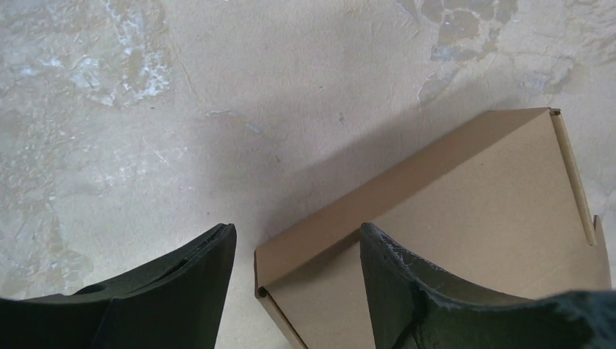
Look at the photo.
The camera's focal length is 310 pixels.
Work out how far the surface at (459,261) is from the surface at (58,286).
1. 10.6 cm
2. 22.5 cm
3. 5.0 cm
2.
Estimate how far from the lens the surface at (58,286) is.
1. 11.7 cm
2. 7.8 cm
3. 5.1 cm
4. 17.7 cm
4.
distance from camera to the surface at (484,57)?
1. 20.2 cm
2. 9.9 cm
1.
Distance of the surface at (459,261) from the lens?
1. 80.8 cm
2. 7.6 cm
3. 16.7 cm
4. 36.7 cm
3.
Tell me the distance from the viewpoint to the surface at (473,163).
1. 32.3 cm
2. 66.0 cm
3. 15.8 cm
3.
